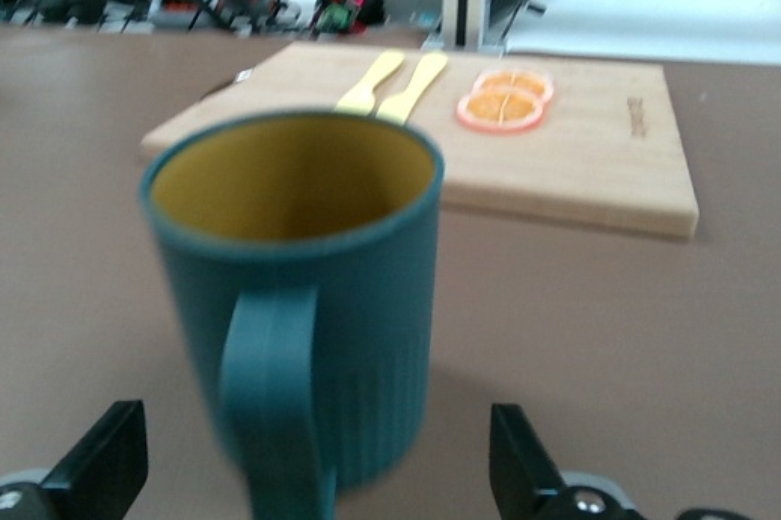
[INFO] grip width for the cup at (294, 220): 2.7 inches
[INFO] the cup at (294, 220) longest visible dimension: 4.6 inches
